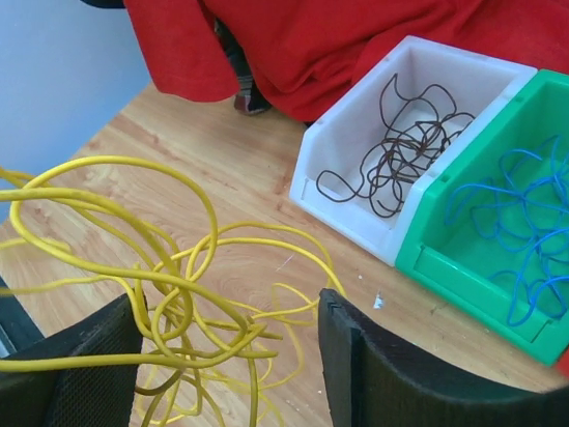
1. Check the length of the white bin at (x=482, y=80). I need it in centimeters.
Estimated 18 centimeters.
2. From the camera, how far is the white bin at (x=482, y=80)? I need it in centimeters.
It's about 37 centimeters away.
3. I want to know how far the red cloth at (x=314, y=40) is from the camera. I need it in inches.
17 inches or so.
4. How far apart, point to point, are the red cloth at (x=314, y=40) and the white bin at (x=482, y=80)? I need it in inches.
Somewhere around 6 inches.
